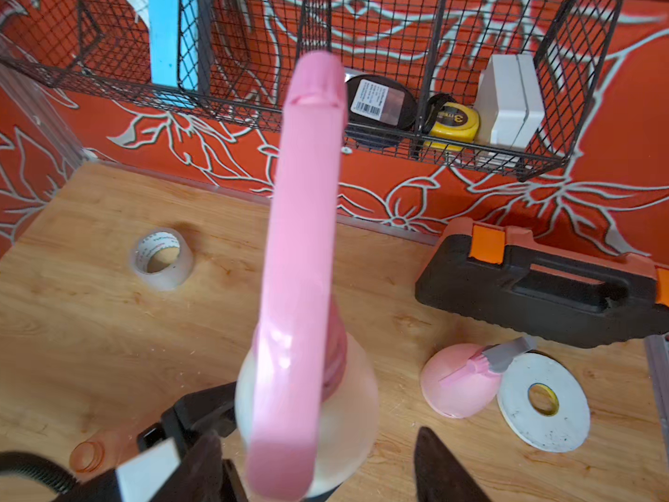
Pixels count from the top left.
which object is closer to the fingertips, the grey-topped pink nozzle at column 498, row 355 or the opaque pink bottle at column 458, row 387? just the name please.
grey-topped pink nozzle
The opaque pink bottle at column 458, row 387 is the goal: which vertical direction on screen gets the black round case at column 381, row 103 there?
down
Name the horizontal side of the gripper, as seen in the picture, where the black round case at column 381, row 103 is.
right
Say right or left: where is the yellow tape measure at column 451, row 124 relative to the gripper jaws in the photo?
right
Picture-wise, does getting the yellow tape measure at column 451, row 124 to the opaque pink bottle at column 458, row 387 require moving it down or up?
down
